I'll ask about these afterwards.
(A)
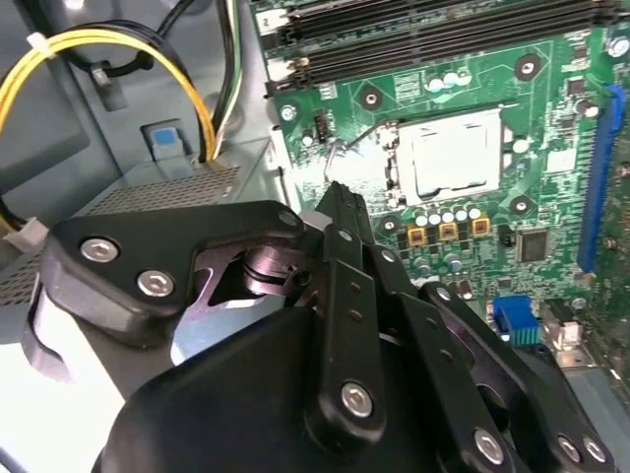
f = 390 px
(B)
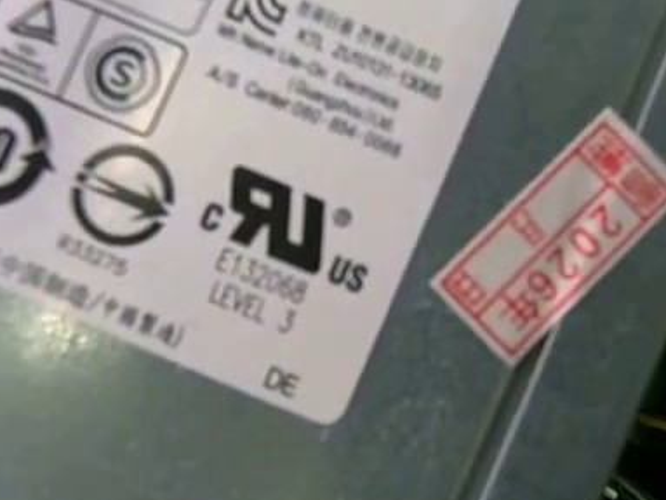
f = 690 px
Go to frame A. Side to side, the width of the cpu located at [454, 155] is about 53 mm.
